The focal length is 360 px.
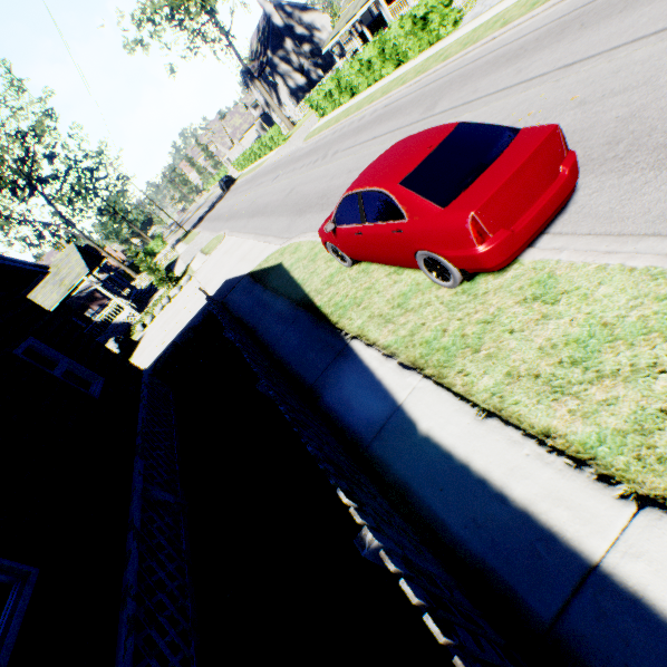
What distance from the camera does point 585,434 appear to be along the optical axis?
2.89 m

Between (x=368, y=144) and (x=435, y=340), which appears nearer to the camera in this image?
(x=435, y=340)

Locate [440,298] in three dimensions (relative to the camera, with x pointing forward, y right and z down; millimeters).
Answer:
(5053, 1493, -504)

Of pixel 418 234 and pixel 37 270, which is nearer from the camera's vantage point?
pixel 418 234

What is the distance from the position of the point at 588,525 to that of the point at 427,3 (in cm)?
2067

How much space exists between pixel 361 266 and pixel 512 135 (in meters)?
3.52

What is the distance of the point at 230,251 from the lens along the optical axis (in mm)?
18253

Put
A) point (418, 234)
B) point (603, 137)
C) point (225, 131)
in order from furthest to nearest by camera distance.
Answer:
point (225, 131) > point (603, 137) > point (418, 234)

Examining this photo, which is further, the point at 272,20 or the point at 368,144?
the point at 272,20

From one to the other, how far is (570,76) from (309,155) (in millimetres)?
16781

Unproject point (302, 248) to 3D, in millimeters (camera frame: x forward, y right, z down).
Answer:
(10564, -928, -2562)

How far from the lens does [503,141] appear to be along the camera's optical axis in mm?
4276

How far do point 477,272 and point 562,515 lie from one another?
10.1 ft

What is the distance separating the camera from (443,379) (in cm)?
413

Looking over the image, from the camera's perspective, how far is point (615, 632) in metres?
2.18

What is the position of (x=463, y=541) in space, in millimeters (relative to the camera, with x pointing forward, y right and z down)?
(2988, 1059, 1697)

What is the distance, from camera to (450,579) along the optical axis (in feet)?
8.83

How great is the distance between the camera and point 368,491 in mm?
3267

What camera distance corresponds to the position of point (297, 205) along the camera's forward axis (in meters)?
14.9

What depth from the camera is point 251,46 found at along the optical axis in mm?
51308

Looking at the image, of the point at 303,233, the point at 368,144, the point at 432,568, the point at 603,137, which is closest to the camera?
the point at 432,568

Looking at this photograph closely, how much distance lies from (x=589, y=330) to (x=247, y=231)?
17975 millimetres

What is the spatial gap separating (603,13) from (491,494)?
1009 centimetres
